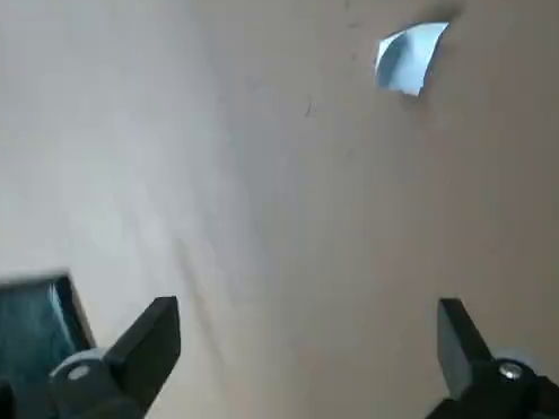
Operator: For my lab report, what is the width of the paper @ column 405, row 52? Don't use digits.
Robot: Five centimetres.
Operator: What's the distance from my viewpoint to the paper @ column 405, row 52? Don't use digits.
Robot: Thirty-eight centimetres.
